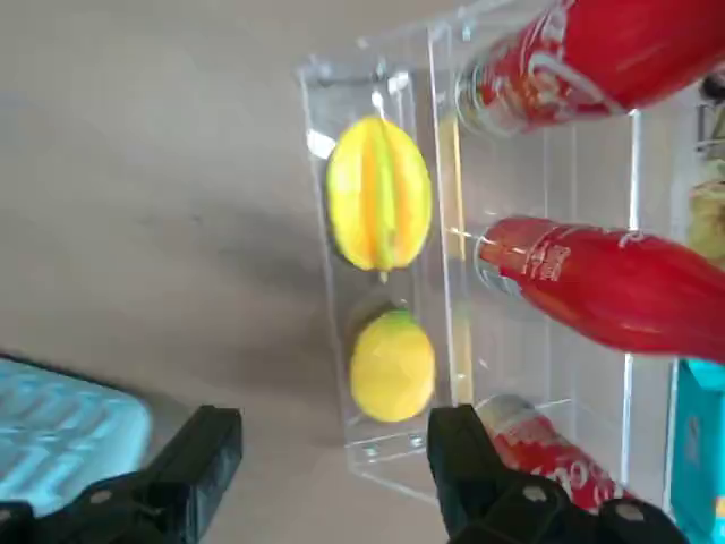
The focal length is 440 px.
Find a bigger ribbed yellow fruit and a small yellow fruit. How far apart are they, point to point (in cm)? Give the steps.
Bigger ribbed yellow fruit: at (380, 196), depth ≈ 27.7 cm
Small yellow fruit: at (391, 366), depth ≈ 31.5 cm
Offset in the image plane ≈ 11.5 cm
Depth offset = 31.5 − 27.7 = 3.8 cm
Total distance = √(offset in the image plane² + depth offset²) = √(11.5² + 3.8²) = 12.1 cm
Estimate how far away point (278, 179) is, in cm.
32.7
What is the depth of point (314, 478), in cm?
38.2
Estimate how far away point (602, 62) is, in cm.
15.2
